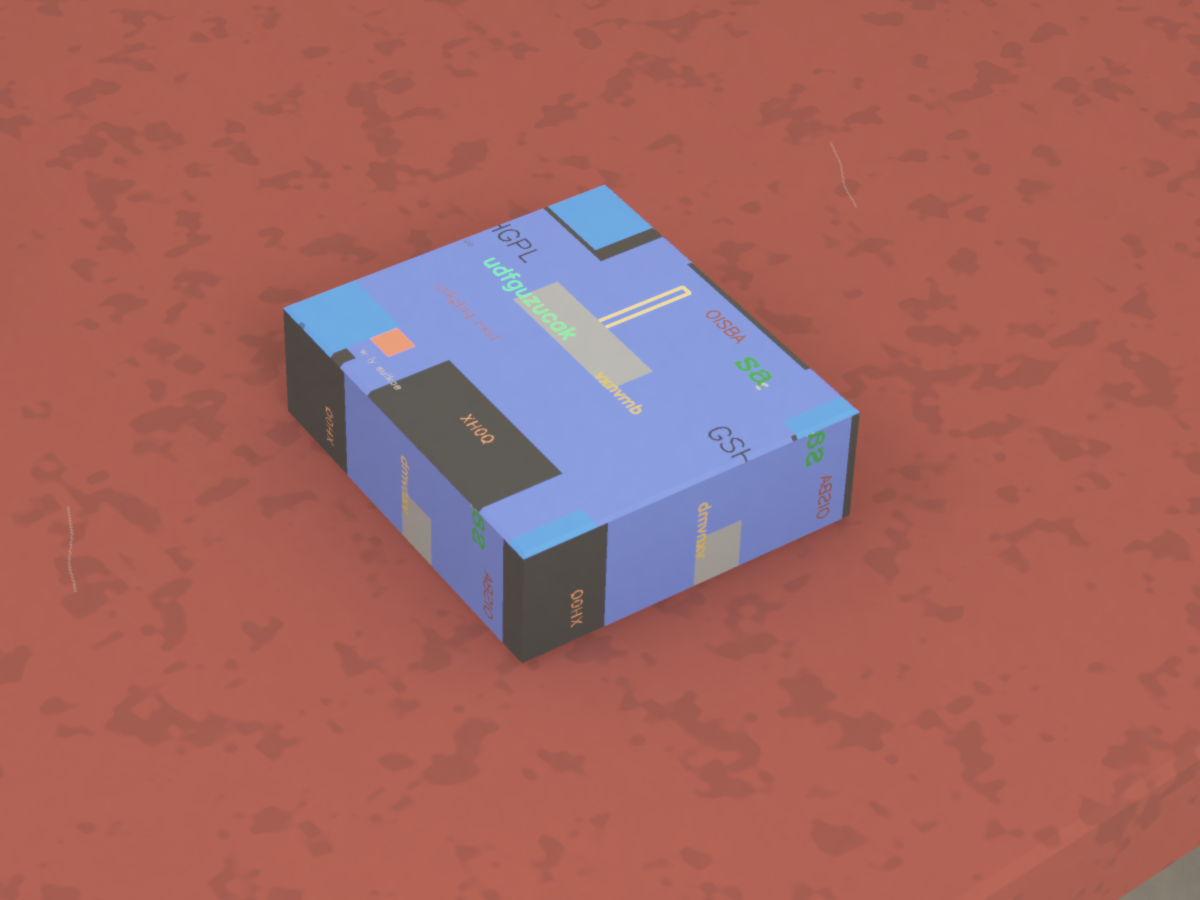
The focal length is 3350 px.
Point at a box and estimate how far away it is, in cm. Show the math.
Location: (568, 418)
Edge pixels: (371, 499), (759, 324)
Size in pixels = √((759 − 371)² + (499 − 324)²) = 426 px
True size ≈ 8.1 cm
Depth = focal length × true size / size in pixels = 3350 × 8.1 / 426 = 63.7 cm
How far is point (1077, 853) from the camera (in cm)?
58.5
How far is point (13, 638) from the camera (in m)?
0.61
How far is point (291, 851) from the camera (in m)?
0.57
